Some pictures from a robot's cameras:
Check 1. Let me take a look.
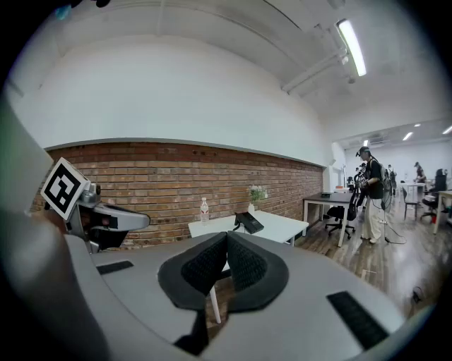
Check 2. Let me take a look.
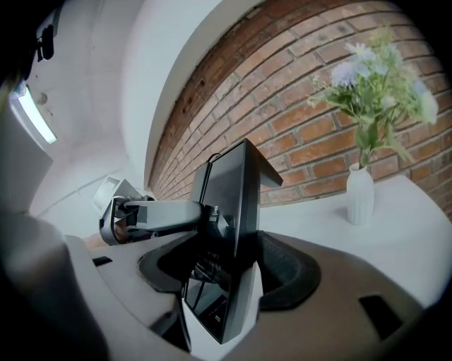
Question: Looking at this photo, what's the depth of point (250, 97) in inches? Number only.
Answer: 12.1

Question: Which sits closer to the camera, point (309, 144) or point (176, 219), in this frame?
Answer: point (176, 219)

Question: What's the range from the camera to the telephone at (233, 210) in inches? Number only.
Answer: 3.7

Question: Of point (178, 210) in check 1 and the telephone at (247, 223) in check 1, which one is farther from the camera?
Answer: point (178, 210) in check 1

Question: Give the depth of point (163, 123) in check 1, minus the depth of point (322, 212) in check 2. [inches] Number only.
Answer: 18.0

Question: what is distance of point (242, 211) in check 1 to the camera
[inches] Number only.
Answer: 44.4

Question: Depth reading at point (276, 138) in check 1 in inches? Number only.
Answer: 48.9

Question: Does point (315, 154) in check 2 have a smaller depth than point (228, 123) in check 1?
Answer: Yep.

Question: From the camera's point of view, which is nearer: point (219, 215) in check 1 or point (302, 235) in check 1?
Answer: point (219, 215) in check 1

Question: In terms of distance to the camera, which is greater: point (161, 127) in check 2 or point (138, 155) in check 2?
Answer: point (138, 155) in check 2

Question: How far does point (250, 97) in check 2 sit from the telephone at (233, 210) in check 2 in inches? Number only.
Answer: 15.1

